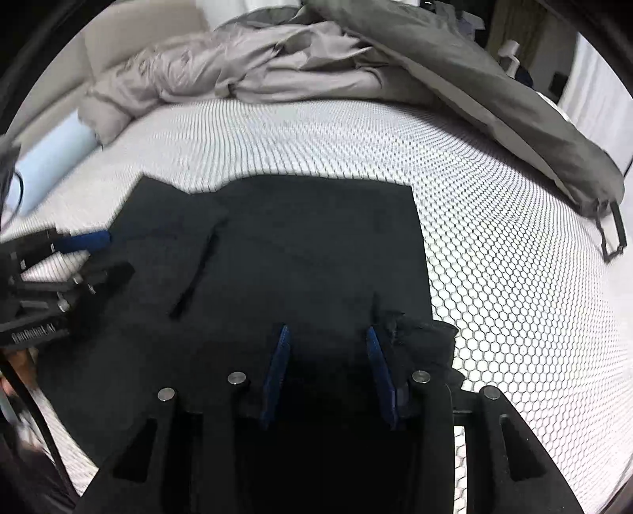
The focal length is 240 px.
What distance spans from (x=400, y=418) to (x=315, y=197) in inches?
7.61

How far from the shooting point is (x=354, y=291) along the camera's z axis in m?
0.163

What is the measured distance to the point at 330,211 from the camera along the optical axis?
0.208 m

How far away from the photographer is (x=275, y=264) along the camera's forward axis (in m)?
0.171

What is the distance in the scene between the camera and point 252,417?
0.202 feet

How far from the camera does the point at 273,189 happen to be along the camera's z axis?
8.56 inches

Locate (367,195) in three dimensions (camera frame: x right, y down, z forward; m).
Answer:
(0.041, -0.073, 0.227)

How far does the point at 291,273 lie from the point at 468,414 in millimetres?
137

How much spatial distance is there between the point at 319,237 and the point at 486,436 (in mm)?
170

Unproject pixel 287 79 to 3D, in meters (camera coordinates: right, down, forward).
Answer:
(-0.077, -0.382, 0.372)

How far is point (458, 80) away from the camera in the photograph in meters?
0.241

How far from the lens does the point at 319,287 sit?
0.535ft

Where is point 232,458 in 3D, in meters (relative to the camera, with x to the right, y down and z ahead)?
(-0.023, 0.046, 0.043)

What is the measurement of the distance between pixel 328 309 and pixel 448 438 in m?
0.114

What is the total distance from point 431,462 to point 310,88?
536 mm

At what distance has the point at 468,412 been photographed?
2.37 inches

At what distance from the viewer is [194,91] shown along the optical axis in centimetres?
43.0

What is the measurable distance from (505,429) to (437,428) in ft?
0.085
